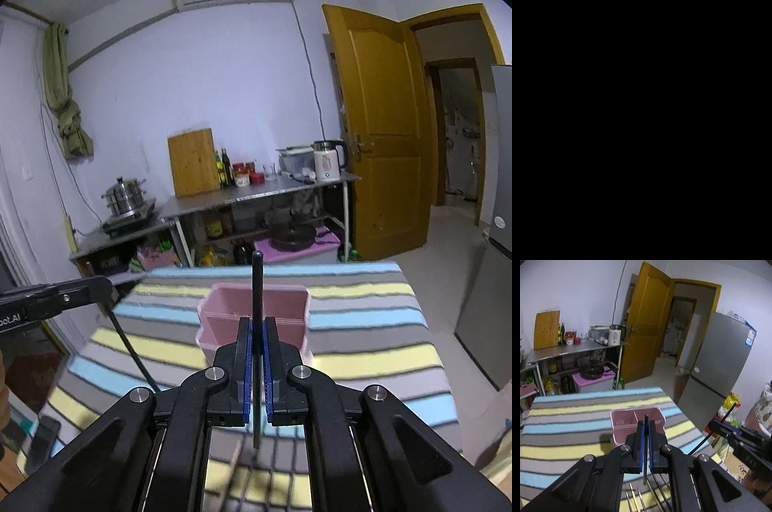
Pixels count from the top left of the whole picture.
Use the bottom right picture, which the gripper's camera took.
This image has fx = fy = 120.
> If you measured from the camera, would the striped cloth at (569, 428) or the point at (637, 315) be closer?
striped cloth at (569, 428)
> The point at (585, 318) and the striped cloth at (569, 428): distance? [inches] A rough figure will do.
58
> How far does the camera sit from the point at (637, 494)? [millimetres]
231
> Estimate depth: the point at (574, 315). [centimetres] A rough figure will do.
110
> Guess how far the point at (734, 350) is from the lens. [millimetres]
870
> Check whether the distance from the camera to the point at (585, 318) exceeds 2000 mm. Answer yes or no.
No
